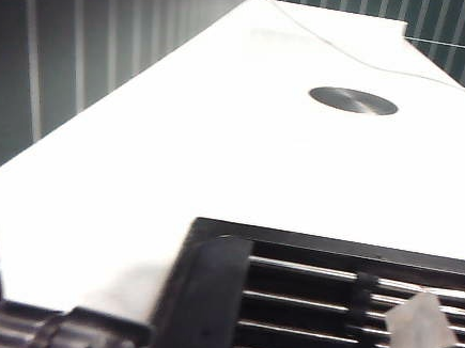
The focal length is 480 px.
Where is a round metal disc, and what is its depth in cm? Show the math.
Position in the image: (353, 100)
Edge pixels: (309, 92), (397, 109)
Size in the image = √((397 − 309)² + (109 − 92)²) = 90 px
Physical size ≈ 16.2 cm
Distance = focal length × physical size ÷ size in the image = 480 × 16.2 ÷ 90 = 86.4 cm
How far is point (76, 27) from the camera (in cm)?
40.6
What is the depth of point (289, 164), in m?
0.562
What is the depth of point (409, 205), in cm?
51.4
